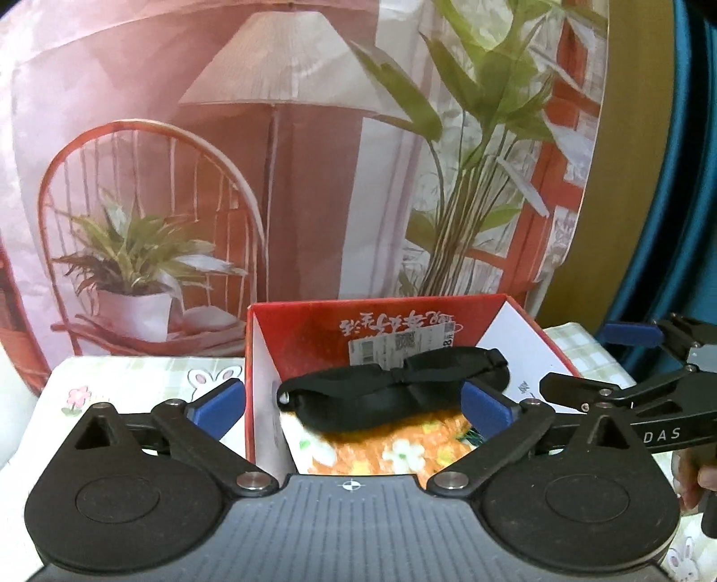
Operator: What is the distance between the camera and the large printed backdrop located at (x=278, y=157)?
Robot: 36.4 centimeters
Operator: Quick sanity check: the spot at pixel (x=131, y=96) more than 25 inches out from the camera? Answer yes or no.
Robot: no
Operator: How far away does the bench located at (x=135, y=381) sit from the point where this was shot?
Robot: 36.1 centimeters
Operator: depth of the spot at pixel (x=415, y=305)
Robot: 35.0 centimeters
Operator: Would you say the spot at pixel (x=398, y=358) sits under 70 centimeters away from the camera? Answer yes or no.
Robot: yes
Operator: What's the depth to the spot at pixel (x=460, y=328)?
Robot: 38.1 centimeters
